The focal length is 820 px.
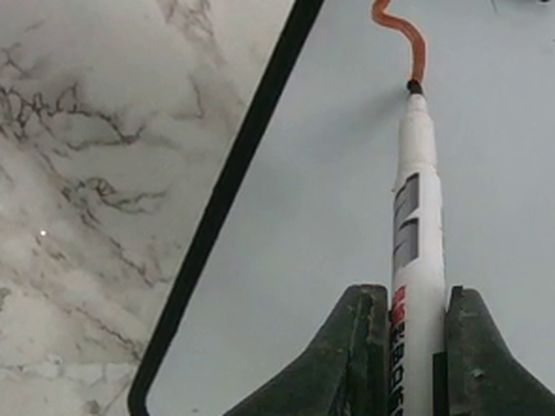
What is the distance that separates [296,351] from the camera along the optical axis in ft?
0.84

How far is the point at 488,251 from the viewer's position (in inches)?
8.77

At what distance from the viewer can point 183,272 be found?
0.24 metres

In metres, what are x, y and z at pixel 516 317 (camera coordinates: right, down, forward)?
(0.071, 0.033, 0.234)

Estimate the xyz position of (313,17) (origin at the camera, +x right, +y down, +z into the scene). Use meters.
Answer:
(0.009, -0.044, 0.191)

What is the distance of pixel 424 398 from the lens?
122 mm

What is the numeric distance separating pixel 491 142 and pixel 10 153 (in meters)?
0.19

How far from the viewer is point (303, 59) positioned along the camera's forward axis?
197mm

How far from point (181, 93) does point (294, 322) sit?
126 millimetres

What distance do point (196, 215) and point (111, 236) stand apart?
3.1 cm

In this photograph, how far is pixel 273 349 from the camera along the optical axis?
0.26 meters

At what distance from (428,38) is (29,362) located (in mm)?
185

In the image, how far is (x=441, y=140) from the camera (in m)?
0.20

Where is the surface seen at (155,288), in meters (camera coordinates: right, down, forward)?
(-0.043, 0.030, 0.315)

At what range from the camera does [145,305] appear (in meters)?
0.31

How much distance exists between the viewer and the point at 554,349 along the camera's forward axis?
24.0 centimetres

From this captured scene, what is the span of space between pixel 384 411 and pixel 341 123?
99 mm

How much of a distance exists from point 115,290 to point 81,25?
10.3cm
